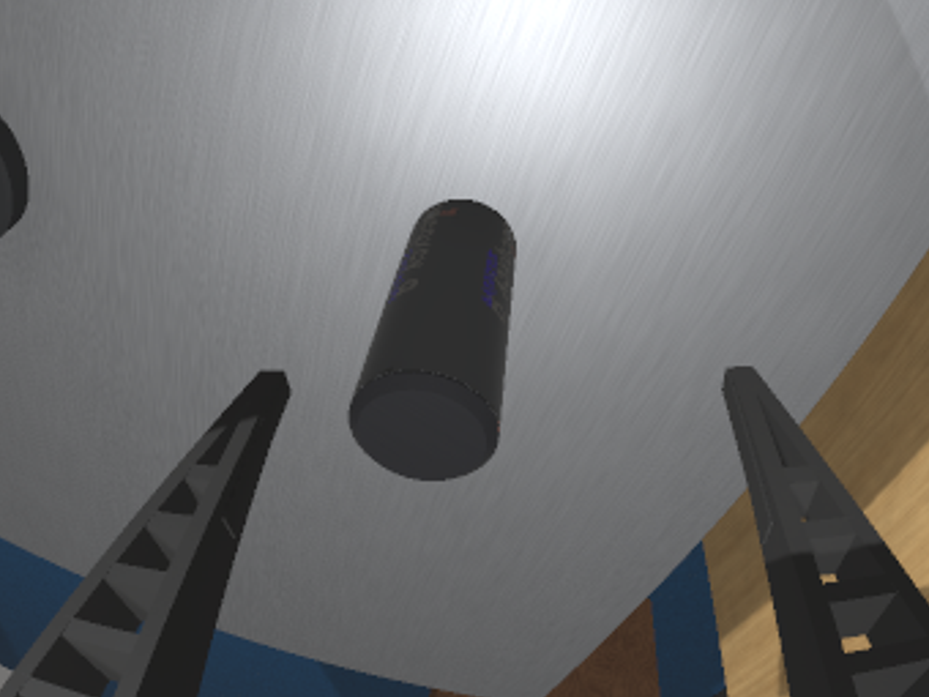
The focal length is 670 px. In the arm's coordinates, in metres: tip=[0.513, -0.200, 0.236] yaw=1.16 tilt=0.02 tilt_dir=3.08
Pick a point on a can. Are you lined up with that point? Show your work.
Can: pixel (441, 348)
Spot straight below the gripper: (532, 76)
Gap right in the picture ≈ -0.029 m
Gap up in the picture ≈ -0.058 m
Picture right, in the arm's axes = (cos(yaw), sin(yaw)) = (cos(1.16), sin(1.16)) = (0.399, 0.917)
Picture up, in the arm's axes = (-sin(yaw), cos(yaw)) = (-0.917, 0.399)
Move = gap right × picture right + gap up × picture up = -0.029 × (0.399, 0.917) + (-0.058) × (-0.917, 0.399) = (0.042, -0.050) m
Goal = tip + move = (0.513, -0.200) + (0.042, -0.050) = (0.555, -0.250) m
Distance to move = √(0.042² + (-0.050)²) = 0.065 m
Lined up (within 0.02 m)? 0.065 ≥ 0.02, so no
